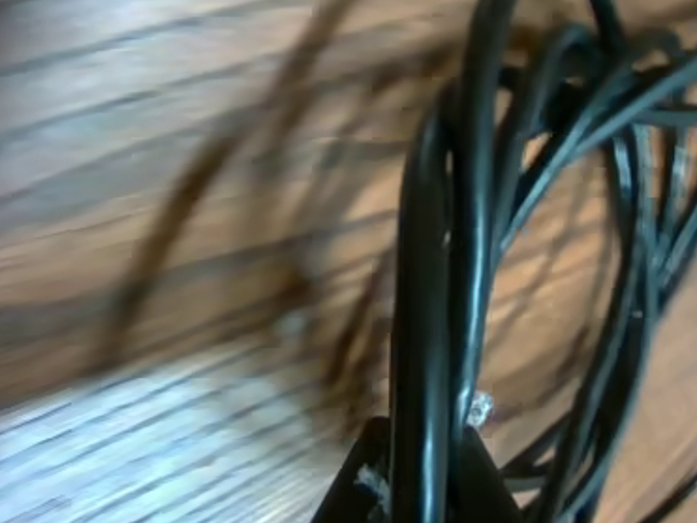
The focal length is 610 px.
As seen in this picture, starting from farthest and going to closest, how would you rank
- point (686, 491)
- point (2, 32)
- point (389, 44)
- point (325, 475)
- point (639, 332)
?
1. point (686, 491)
2. point (639, 332)
3. point (325, 475)
4. point (389, 44)
5. point (2, 32)

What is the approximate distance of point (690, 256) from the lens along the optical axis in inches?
7.21

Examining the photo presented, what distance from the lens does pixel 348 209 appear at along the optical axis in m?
0.11

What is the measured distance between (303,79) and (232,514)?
8.0 centimetres

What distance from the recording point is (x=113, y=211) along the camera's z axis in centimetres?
8.7

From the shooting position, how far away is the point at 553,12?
0.379 feet

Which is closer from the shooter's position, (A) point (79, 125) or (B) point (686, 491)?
(A) point (79, 125)

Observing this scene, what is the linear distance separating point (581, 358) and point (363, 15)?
119mm

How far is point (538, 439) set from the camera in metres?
0.17

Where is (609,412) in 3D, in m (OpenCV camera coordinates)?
(0.077, 0.045, 0.174)

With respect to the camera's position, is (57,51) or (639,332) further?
(639,332)

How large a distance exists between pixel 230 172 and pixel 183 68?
0.053 ft

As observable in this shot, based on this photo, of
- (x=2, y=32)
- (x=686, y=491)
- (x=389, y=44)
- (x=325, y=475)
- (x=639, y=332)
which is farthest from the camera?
(x=686, y=491)

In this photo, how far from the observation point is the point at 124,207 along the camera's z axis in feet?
0.29

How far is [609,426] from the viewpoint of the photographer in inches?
6.88

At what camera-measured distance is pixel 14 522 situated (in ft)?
0.32

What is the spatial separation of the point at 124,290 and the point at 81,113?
0.03m

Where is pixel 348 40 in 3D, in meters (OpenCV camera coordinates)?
(0.000, -0.034, 0.095)

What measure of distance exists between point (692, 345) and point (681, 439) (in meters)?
0.05

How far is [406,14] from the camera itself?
9.8 centimetres

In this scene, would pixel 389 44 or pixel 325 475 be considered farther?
pixel 325 475

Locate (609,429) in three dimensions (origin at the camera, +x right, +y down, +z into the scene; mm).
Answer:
(78, 50, 175)

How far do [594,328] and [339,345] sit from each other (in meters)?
0.09
